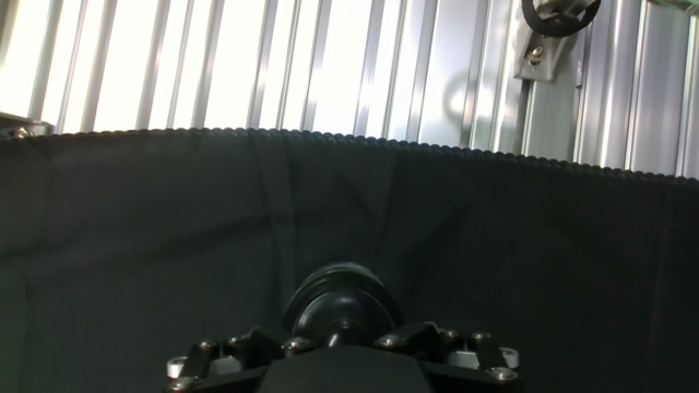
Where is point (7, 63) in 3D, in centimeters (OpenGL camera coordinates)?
(-25.2, 9.4, -35.9)

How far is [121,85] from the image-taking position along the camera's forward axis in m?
0.362

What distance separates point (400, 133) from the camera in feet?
1.202

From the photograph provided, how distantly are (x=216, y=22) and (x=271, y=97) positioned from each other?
0.069 metres

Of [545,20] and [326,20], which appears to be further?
[326,20]

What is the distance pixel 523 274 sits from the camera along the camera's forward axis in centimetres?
36.0

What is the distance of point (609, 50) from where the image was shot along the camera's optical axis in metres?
0.375

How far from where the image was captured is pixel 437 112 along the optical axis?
36.8 cm

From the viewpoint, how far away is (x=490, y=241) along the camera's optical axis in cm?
36.0

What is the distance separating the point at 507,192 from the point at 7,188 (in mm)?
358

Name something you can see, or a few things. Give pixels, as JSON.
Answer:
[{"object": "lid", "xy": [341, 297]}]

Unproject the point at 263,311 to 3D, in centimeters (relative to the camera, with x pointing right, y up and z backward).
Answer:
(-6.4, -8.5, -35.2)

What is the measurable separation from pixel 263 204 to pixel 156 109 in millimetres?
105

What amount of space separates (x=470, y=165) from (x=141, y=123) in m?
0.242

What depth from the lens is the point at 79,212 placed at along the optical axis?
0.350m

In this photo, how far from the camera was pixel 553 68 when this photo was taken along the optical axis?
366 mm

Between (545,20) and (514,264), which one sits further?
(514,264)
